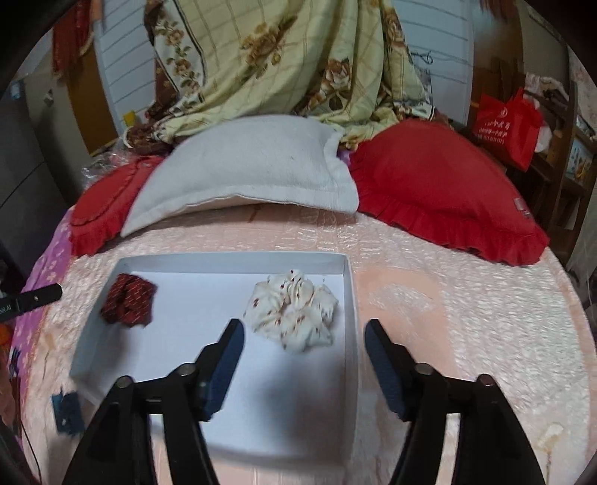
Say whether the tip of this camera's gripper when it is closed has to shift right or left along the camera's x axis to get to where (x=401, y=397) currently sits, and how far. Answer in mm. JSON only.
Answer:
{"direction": "right", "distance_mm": 34}

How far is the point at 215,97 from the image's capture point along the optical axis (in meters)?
0.621

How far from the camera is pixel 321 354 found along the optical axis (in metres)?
0.202

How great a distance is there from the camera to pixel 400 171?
0.310 metres

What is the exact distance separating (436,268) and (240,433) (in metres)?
0.280

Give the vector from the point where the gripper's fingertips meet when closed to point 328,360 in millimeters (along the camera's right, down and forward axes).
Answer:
(25, 51, 68)

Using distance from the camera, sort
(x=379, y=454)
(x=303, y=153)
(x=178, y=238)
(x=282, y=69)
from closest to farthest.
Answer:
(x=379, y=454), (x=303, y=153), (x=178, y=238), (x=282, y=69)

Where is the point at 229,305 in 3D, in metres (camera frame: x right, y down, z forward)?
(-0.079, 0.045, 0.246)

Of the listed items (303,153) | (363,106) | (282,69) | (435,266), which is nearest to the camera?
(435,266)

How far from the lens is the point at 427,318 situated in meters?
0.212

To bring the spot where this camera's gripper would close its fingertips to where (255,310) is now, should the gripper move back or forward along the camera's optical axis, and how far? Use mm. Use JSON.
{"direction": "forward", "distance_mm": 75}

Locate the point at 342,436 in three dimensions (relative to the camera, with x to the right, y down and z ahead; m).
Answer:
(0.035, 0.141, 0.148)

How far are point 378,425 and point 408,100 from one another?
93.5 centimetres

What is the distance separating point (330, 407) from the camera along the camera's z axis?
16.8cm

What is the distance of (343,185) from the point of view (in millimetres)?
275

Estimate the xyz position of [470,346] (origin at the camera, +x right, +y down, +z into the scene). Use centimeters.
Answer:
(17.8, 8.6, 18.1)

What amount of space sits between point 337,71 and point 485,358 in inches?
32.25

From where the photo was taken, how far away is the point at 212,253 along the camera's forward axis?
261 mm

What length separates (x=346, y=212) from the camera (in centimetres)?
27.0

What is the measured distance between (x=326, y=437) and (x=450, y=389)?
0.445ft

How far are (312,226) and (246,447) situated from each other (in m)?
0.279

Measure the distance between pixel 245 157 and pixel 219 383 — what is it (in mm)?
294

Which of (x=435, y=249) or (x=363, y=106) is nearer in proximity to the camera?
(x=435, y=249)

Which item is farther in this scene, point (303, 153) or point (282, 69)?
point (282, 69)

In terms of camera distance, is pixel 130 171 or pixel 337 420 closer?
pixel 337 420

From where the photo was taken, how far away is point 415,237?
11.40 inches

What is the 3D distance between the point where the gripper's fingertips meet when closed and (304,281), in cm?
10.0
